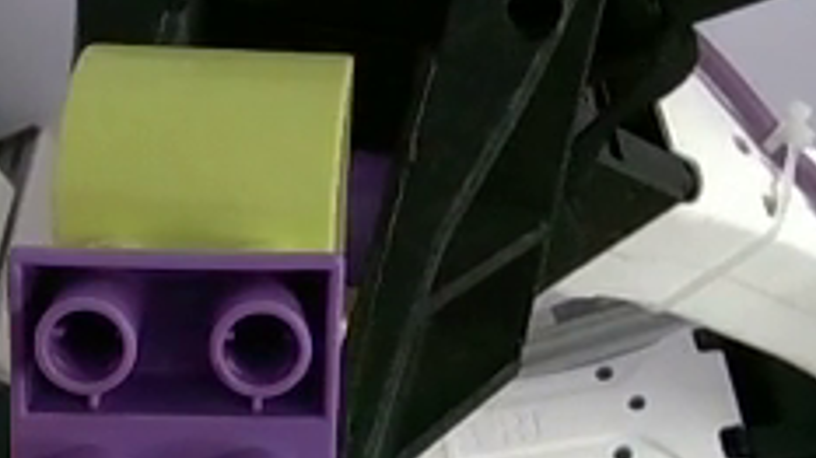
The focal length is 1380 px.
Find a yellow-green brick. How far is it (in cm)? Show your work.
Position in the image: (201, 152)
Endpoints: (60, 143), (343, 158)
Size in pixels = sqrt((343 - 60)**2 + (158 - 143)**2) = 283 px
True size ~ 2.9 cm
Depth = focal length * true size / size in pixels = 1380 * 2.9 / 283 = 14.1 cm
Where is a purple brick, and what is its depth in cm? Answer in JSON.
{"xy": [176, 372], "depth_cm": 12.9}
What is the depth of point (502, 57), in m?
0.180
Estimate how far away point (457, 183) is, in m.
0.175
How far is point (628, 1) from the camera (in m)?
0.299
